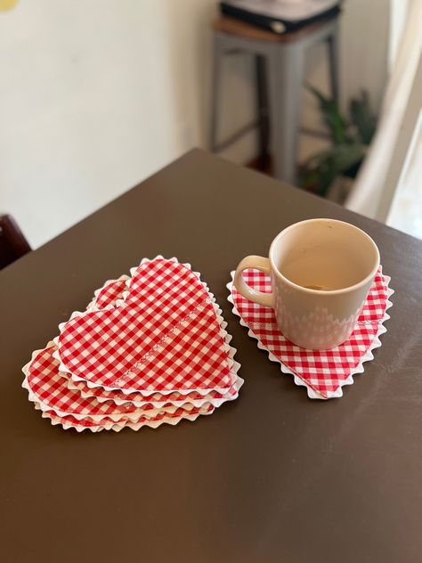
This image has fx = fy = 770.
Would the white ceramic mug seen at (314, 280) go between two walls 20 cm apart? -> Yes
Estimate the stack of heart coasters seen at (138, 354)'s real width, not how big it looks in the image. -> 16 cm, roughly.
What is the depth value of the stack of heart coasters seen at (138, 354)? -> The stack of heart coasters seen at (138, 354) sits about 61 cm away.
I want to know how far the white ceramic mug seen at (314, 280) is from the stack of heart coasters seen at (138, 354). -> Roughly 16 cm.
